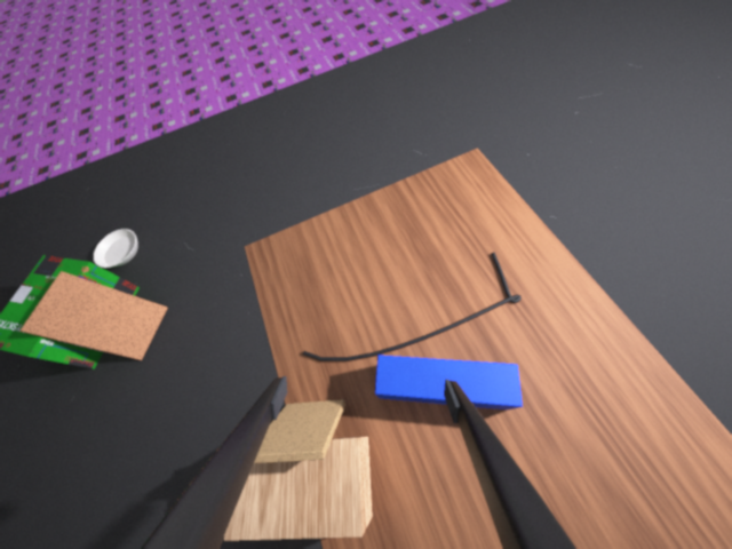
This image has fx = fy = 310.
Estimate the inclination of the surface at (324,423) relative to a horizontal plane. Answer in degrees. 63
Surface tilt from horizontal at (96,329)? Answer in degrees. 52
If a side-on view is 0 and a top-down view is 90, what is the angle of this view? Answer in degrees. 62
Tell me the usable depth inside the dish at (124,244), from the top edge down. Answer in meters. 0.008
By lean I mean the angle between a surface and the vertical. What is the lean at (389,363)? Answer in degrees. 89
